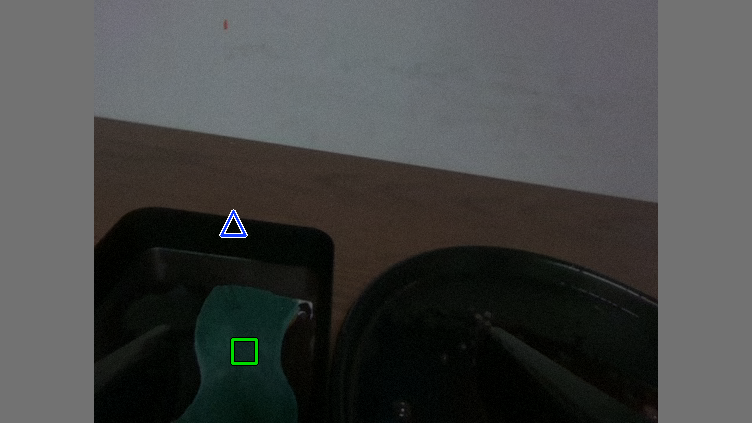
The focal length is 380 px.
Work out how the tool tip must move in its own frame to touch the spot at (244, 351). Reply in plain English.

It needs 55 millimeters to the left, 116 millimeters down and 109 millimeters forward.

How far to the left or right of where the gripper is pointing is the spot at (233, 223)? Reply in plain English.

I'd say 90 millimeters to the left.

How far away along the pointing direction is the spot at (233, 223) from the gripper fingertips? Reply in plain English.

237 millimeters in the pointing direction.

